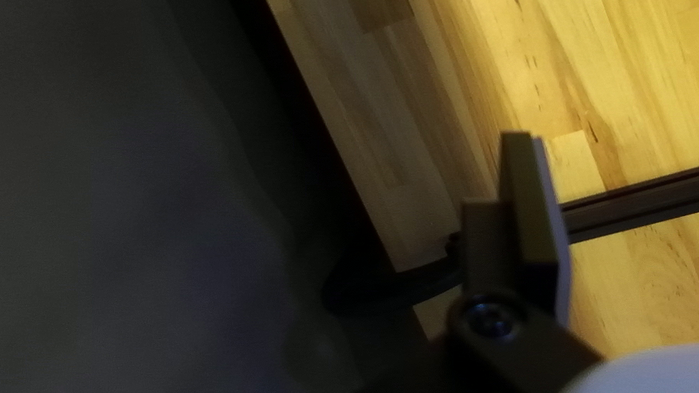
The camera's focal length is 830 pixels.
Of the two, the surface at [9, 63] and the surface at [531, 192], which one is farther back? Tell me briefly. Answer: Looks like the surface at [9, 63].
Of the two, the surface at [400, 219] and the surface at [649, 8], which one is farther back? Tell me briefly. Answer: Looks like the surface at [400, 219].
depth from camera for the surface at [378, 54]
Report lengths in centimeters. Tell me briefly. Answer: I'd estimate 50.2 cm.
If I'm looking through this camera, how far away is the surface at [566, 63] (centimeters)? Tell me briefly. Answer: The depth is 46.9 cm.
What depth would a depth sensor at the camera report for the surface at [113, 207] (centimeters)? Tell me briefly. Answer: The camera is 47.8 cm from the surface at [113, 207].
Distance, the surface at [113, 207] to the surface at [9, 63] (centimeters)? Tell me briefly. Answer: About 9.2 cm, straight-line.
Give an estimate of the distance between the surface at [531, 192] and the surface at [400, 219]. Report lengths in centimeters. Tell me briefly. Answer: They're about 42.8 cm apart.
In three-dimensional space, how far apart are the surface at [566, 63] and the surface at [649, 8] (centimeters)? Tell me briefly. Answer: About 5.6 cm, straight-line.
